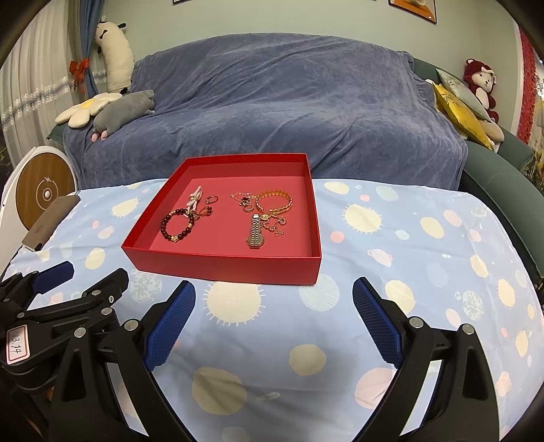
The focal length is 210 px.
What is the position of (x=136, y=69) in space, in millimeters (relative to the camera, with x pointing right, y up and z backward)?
(-1052, 1169, -1039)

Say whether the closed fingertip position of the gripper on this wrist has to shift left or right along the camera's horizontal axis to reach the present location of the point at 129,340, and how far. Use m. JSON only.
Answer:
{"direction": "left", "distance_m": 0.052}

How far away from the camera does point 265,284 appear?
231 millimetres

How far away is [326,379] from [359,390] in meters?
0.035

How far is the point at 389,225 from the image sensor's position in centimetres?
29.6

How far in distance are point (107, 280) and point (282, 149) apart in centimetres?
73.8

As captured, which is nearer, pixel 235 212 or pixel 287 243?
pixel 287 243

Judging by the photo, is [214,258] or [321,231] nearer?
[214,258]

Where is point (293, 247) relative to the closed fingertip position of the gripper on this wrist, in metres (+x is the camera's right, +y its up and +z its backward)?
(0.026, 0.003, -0.139)

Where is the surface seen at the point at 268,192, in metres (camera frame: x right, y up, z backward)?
(-0.007, 0.047, -0.351)

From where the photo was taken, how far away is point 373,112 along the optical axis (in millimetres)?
818

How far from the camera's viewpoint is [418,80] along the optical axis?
908 mm

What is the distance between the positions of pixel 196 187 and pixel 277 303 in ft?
0.913

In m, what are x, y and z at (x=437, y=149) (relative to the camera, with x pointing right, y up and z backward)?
(0.753, 0.328, -0.695)

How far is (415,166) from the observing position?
73.2 centimetres

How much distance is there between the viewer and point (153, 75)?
1050 millimetres

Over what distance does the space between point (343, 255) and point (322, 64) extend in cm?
117.3

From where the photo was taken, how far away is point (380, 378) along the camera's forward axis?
0.137m

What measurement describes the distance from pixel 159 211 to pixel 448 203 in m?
0.567

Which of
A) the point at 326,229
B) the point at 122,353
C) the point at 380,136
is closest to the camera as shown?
the point at 122,353

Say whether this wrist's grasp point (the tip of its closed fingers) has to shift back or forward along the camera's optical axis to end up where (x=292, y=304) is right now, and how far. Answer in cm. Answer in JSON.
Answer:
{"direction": "forward", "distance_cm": 8.2}

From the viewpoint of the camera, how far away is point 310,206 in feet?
0.944

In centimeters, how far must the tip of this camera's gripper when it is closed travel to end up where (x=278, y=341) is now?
9.6

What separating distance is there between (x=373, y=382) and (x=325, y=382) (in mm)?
47

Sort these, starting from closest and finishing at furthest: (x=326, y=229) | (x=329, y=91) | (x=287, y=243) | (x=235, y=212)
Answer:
1. (x=287, y=243)
2. (x=326, y=229)
3. (x=235, y=212)
4. (x=329, y=91)

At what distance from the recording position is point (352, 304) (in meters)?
0.205

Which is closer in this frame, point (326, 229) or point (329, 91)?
point (326, 229)
